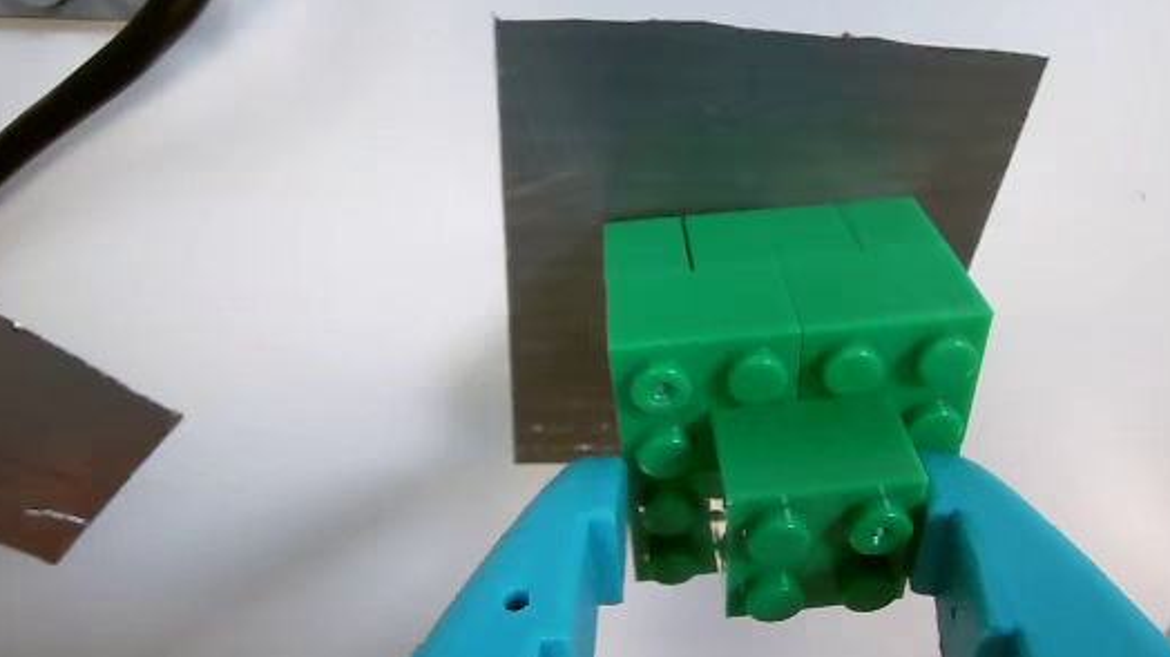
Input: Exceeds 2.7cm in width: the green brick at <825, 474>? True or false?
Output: false
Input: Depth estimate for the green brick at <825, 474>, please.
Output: around 6.2cm
